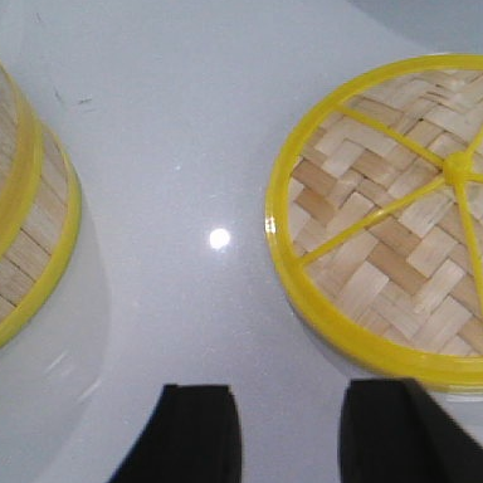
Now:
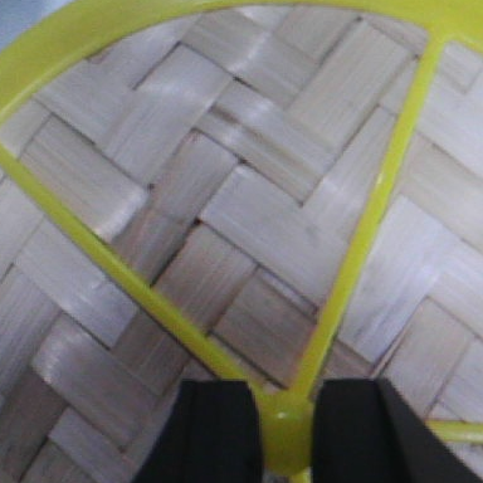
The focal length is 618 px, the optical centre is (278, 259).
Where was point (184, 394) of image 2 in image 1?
on the gripper
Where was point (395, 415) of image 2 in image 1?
on the gripper
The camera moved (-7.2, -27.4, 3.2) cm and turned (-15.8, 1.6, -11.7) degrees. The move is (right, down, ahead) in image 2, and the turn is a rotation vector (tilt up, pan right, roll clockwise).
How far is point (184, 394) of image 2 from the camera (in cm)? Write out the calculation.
Match in image 1: it moves with the camera, so can't triangulate
Estimated depth ≈ 10.5 cm
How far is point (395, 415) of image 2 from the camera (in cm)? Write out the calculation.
Match in image 1: it moves with the camera, so can't triangulate
Estimated depth ≈ 9.6 cm
